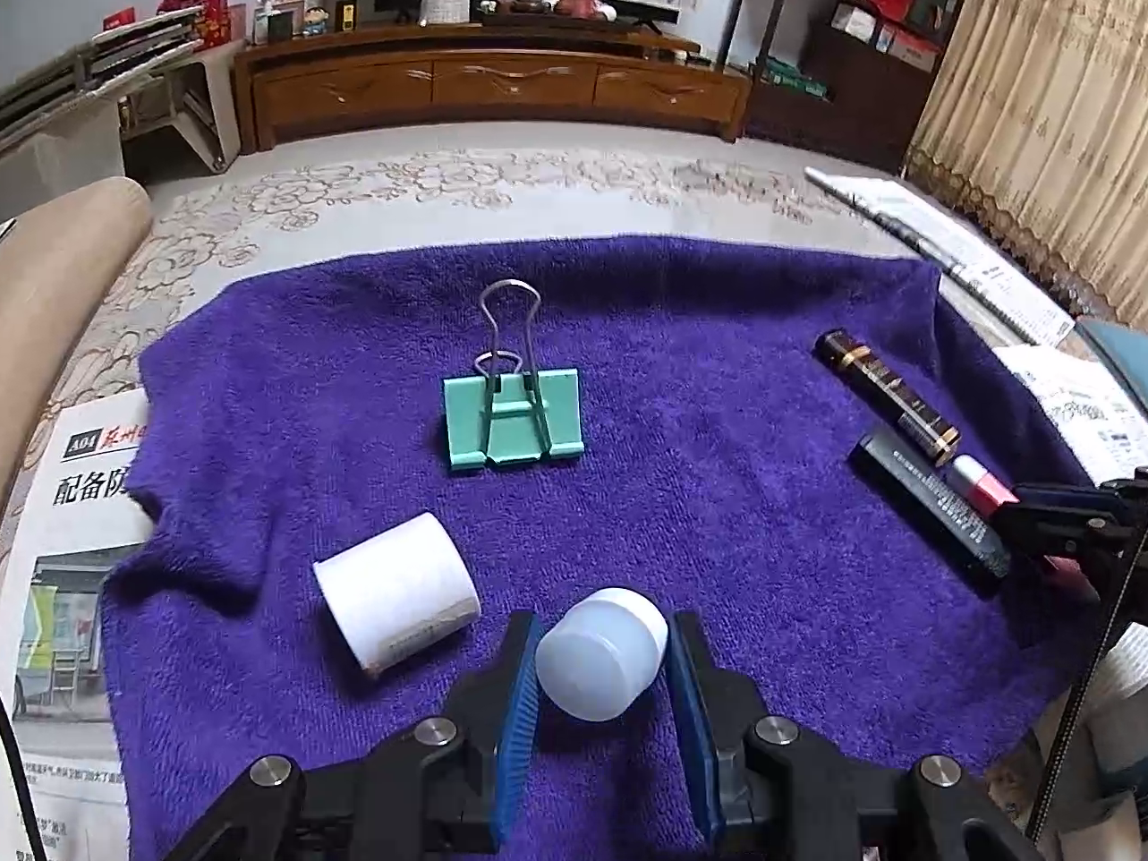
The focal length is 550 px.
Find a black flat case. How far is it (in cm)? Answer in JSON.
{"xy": [934, 507], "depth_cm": 17.3}
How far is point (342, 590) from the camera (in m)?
0.105
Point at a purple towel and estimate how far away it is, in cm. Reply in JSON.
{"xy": [701, 368], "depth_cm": 21.0}
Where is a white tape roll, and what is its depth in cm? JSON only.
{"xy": [397, 587], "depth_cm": 11.0}
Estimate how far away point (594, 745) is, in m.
0.121
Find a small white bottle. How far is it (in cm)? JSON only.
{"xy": [603, 654], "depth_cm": 10.3}
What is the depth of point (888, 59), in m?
1.649
